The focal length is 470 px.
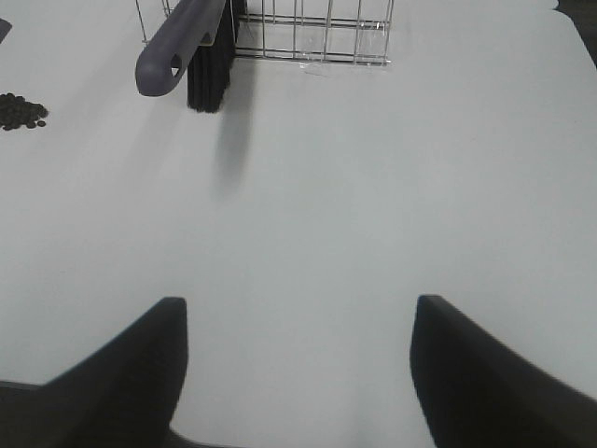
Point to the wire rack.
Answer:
[316,28]

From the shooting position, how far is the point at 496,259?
398 millimetres

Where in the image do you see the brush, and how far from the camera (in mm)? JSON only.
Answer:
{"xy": [177, 47], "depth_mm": 352}

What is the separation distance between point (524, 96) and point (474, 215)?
0.195 meters

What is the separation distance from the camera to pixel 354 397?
0.326 metres

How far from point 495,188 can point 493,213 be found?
3.2cm

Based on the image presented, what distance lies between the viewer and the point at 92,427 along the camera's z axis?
0.216 feet

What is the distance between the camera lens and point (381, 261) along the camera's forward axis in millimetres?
394

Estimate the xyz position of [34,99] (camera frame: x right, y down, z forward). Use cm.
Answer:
(-28.6, -11.7, 51.0)

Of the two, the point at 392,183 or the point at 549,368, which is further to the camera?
the point at 392,183

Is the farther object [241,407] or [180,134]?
[180,134]

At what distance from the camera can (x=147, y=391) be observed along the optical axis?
90 mm

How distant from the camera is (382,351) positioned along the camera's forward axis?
1.137 feet

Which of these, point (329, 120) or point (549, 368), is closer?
point (549, 368)

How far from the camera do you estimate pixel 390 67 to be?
0.562 m

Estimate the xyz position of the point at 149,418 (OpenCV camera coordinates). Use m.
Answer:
(-0.029, 0.041, 0.091)

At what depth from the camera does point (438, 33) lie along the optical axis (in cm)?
60.9

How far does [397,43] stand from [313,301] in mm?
377

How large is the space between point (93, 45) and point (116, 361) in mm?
581
